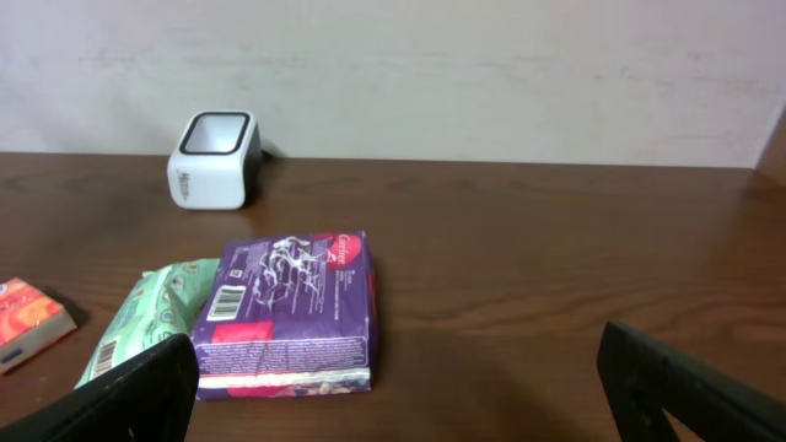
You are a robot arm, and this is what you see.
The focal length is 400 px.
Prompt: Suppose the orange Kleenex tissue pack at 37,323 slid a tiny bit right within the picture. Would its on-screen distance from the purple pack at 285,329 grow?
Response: No.

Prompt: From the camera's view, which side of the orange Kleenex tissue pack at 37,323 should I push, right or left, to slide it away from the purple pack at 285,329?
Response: Right.

